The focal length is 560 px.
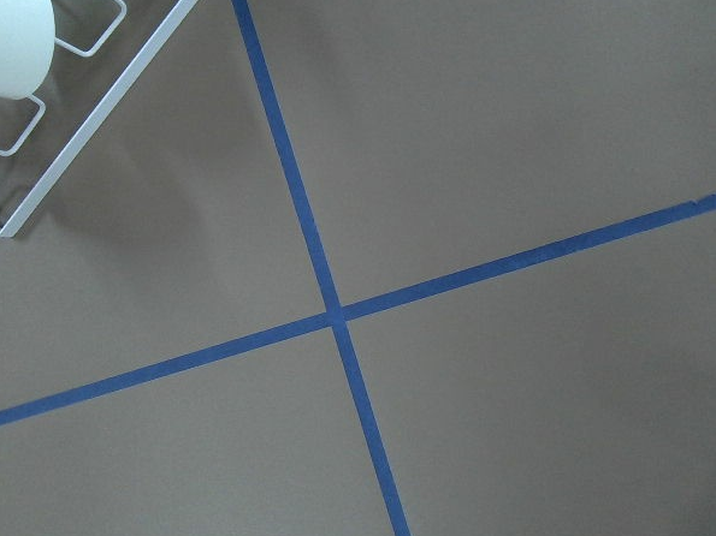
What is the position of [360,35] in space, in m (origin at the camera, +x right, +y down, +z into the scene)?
(0.002, -0.151, 0.366)

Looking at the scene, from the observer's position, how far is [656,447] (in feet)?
1.132

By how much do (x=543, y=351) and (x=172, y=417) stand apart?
251 mm

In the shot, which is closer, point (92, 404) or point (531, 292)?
point (531, 292)

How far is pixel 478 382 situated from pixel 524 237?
0.097 metres

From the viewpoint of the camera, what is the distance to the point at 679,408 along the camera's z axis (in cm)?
34.3

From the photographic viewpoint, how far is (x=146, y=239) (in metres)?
0.383

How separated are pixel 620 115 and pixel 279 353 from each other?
0.265m

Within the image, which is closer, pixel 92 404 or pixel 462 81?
pixel 462 81

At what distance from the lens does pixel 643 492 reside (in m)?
0.346

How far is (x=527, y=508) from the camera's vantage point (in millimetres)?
355

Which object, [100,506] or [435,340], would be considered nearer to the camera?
[435,340]

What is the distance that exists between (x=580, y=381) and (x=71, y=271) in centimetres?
34.8

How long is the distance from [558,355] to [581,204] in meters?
0.096

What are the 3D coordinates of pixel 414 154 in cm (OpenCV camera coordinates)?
(3.6, -7.3, 36.2)

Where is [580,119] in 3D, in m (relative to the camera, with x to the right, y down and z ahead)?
(0.139, -0.093, 0.350)

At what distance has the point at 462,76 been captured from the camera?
1.176 ft

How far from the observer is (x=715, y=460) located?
341 millimetres

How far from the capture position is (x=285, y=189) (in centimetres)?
37.2

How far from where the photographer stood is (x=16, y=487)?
1.303 feet

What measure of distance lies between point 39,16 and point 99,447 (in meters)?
0.274
